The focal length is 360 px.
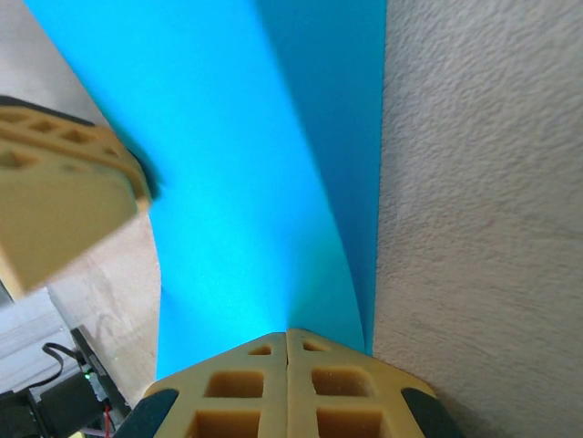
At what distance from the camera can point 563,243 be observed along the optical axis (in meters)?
0.04

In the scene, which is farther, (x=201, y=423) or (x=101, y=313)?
(x=101, y=313)

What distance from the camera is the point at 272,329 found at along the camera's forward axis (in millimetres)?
98

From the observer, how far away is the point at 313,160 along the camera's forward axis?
0.209ft

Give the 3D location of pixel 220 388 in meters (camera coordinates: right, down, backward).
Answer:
(-0.014, 0.034, -0.072)

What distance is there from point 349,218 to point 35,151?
93 mm

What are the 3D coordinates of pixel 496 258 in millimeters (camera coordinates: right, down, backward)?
(28, 6, -48)

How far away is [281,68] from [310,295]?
0.05 metres

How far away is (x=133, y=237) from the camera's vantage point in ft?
0.53

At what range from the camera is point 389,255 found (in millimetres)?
61

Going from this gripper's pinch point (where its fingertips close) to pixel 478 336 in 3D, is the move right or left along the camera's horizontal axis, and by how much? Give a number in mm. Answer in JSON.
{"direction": "right", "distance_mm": 28}

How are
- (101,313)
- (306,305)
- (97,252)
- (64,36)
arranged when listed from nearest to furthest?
(306,305) → (64,36) → (97,252) → (101,313)

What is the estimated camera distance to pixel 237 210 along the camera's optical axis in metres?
0.09

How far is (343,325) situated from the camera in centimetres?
7.5

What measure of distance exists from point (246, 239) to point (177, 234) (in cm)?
4.3

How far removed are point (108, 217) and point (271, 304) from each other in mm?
54

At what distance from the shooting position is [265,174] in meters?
0.07

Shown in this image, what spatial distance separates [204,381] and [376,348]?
0.112ft

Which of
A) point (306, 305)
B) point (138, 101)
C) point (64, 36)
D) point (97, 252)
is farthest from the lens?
point (97, 252)

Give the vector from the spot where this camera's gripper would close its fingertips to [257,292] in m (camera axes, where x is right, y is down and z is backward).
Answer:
(-0.009, -0.014, -0.003)

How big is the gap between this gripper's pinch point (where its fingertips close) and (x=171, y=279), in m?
0.07

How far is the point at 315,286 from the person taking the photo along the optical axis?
0.08m

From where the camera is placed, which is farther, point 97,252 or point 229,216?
point 97,252

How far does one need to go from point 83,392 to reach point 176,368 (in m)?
0.35

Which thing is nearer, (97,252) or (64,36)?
(64,36)

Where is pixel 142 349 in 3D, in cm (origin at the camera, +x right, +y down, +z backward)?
(-9.7, 8.7, -23.6)

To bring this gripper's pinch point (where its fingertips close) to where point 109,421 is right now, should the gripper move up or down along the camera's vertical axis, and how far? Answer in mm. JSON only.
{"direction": "down", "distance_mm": 222}
